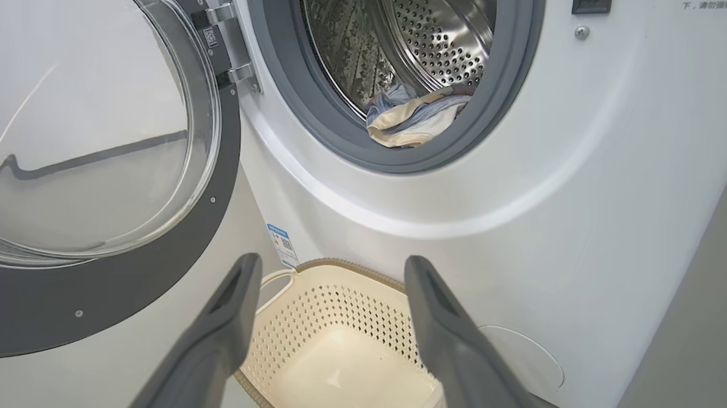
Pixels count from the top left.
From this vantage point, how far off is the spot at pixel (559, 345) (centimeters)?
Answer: Looking through the camera, the spot at pixel (559, 345) is about 39 centimeters away.
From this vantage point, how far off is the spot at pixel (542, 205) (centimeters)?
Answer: Along the camera's viewing axis, the spot at pixel (542, 205) is 32 centimeters out.
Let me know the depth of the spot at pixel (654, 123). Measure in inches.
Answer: The z-distance from the camera to the spot at pixel (654, 123) is 9 inches.
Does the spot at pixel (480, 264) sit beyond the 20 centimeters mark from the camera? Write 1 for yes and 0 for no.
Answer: 1
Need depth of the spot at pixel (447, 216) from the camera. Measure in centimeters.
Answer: In camera coordinates, the spot at pixel (447, 216) has a depth of 41 centimeters.
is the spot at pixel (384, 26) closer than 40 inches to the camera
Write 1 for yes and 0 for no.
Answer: 1
